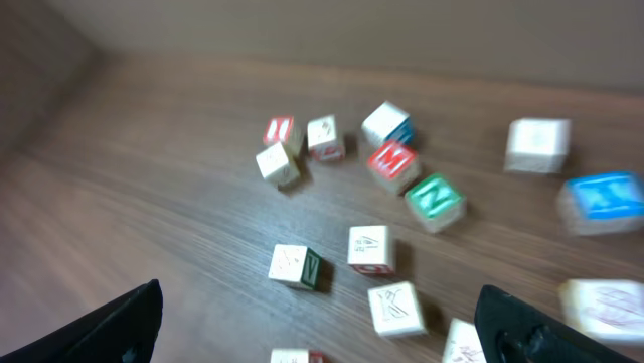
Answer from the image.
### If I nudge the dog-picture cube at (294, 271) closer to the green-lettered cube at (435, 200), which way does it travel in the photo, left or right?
right

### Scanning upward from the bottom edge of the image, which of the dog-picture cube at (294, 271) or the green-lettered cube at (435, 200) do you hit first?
the dog-picture cube

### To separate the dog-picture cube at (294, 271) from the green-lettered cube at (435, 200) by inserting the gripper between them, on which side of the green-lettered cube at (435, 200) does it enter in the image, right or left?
left

